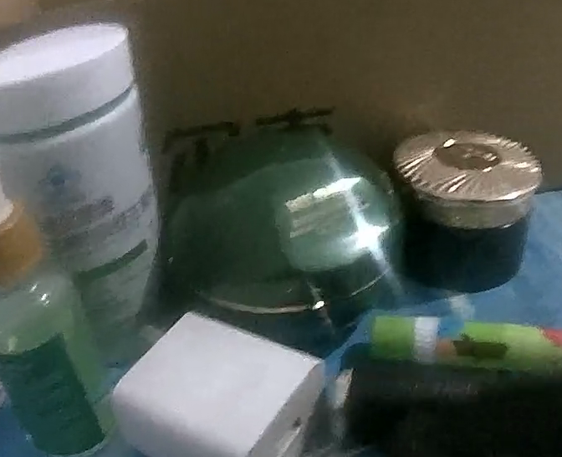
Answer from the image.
How far away does the surface at (145,197) sit from the point where this was shot in inches? Number only. 8.2
How far away does the surface at (59,448) sit from the point where this was shot in inches? Number only. 7.3
How far away does the surface at (149,273) sit from the point where this was shot in inches? Number only. 8.5
How far away does the surface at (33,87) sit from the point where this was shot in inches? Number only. 6.6
How far away does the surface at (503,218) sit from the point where this was shot in inches? Number only. 8.8
How far away does the surface at (281,163) sit from the point where this was shot in inches? Number only. 8.3
